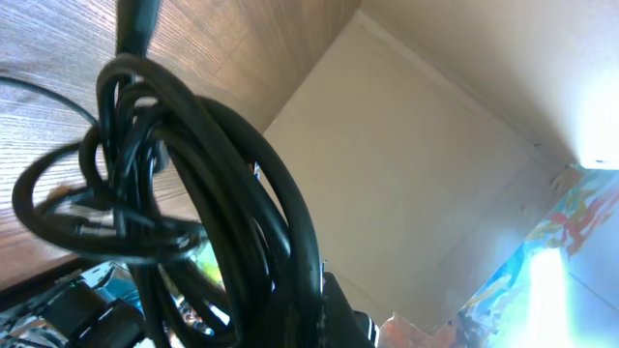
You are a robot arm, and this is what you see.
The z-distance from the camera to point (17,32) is 205 mm.
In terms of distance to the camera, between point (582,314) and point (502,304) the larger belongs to point (502,304).
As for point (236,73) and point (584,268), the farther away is point (584,268).
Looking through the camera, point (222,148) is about 89 mm away.
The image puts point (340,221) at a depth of 944 mm.
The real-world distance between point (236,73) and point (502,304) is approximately 2809 mm.
